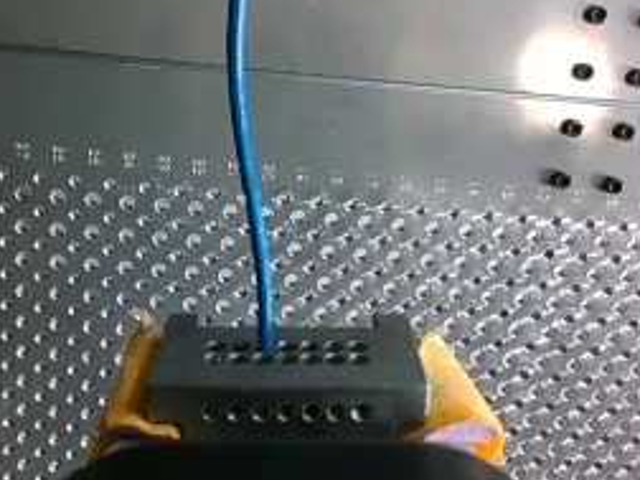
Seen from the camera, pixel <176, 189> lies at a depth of 17in.
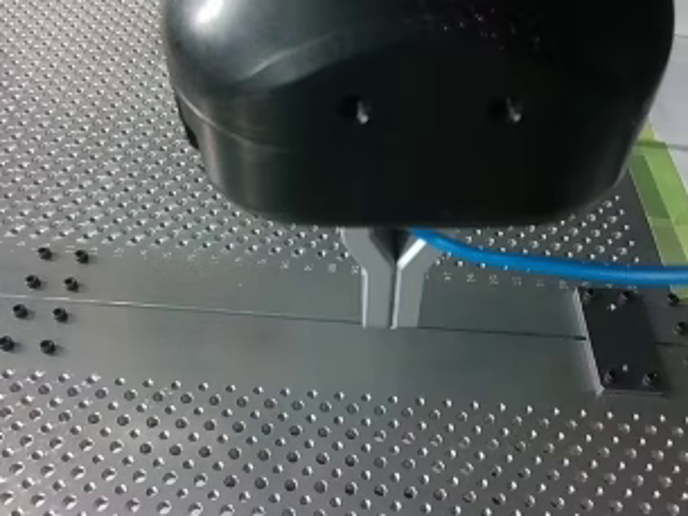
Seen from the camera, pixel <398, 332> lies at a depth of 21in.
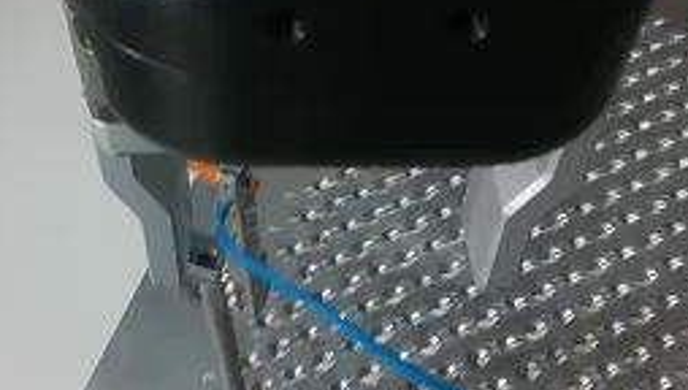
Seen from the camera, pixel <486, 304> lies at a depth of 14in.
